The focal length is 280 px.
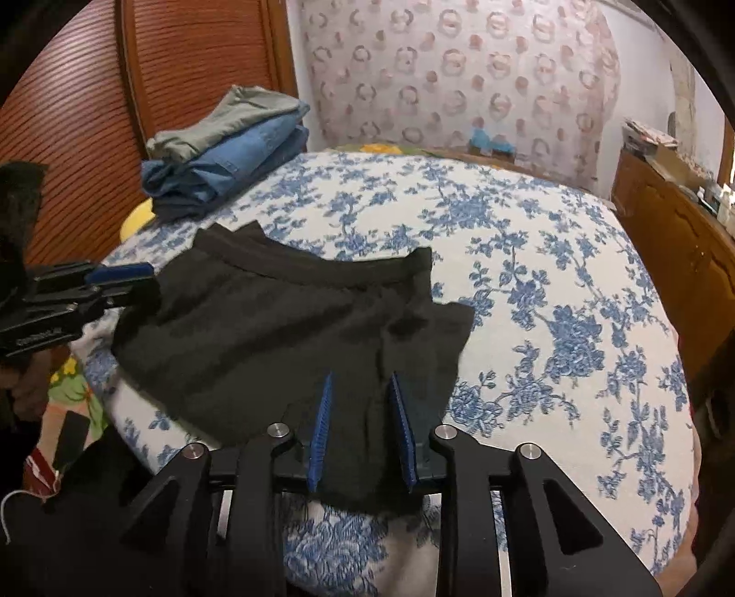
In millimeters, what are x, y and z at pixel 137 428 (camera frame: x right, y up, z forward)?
(-143, -79, 127)

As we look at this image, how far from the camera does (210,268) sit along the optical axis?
0.184m

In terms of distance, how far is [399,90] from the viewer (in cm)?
157.9

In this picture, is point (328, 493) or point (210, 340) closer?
point (328, 493)

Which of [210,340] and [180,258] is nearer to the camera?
[210,340]

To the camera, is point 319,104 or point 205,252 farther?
point 319,104

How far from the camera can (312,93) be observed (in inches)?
70.83

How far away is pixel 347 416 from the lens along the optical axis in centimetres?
12.4

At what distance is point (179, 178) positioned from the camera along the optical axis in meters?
0.288

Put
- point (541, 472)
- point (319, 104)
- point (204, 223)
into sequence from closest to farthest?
point (541, 472)
point (204, 223)
point (319, 104)

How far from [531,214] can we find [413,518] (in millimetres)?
302

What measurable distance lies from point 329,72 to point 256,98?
6.242 feet

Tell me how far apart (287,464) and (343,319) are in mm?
101

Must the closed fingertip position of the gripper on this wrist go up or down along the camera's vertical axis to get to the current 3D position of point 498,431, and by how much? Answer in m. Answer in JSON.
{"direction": "down", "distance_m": 0.027}

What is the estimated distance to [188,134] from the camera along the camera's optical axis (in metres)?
0.271

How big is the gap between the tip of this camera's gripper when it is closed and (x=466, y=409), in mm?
56

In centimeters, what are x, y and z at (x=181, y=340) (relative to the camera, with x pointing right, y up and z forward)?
(-11.2, -2.2, 15.2)

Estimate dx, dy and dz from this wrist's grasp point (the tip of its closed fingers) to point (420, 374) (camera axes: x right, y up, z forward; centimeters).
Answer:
(2.8, 0.3, 0.4)

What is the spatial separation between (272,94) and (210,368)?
0.454 metres

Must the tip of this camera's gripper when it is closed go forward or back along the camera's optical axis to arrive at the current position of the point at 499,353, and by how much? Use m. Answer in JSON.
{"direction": "forward", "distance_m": 0.022}

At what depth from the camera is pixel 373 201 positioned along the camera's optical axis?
0.952 ft

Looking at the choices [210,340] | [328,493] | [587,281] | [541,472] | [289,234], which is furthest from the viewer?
[289,234]

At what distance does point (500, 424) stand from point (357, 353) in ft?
0.278

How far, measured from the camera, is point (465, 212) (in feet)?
0.865

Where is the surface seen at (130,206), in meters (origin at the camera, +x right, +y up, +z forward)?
(-0.735, 0.315, 0.647)

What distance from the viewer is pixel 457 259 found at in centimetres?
21.2

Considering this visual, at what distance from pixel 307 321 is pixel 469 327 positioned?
9.2 cm
